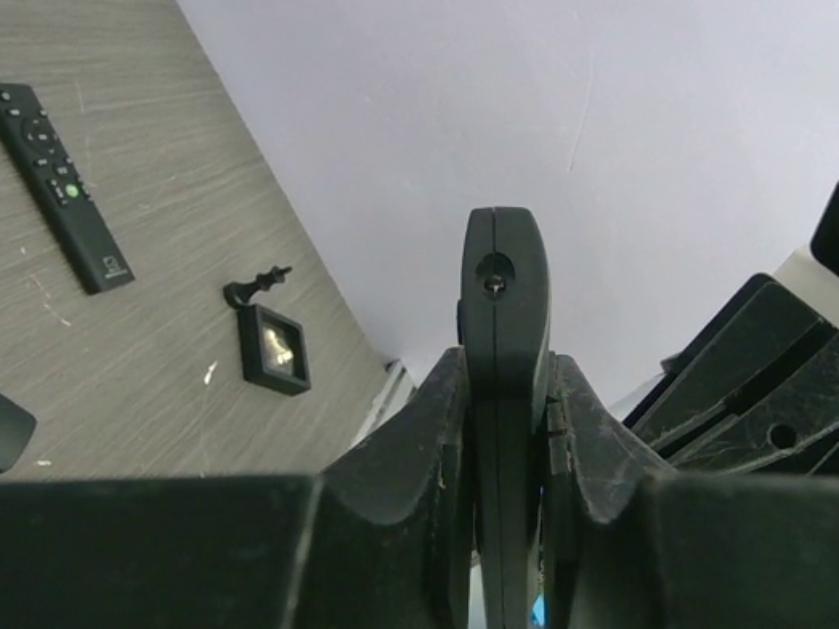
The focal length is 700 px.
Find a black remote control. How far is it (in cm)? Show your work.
Position in the image: (18, 114)
Opposite edges: (0, 84), (115, 288)
Span in the image = √((115 − 0)² + (288 − 84)²) = 234 px
Real span ≈ 15.3 cm
Distance from the camera = focal length × real span / span in the image = 700 × 15.3 / 234 = 45.8 cm
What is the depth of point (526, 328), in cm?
10.5
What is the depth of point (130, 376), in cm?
47.6
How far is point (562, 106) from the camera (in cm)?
78.8
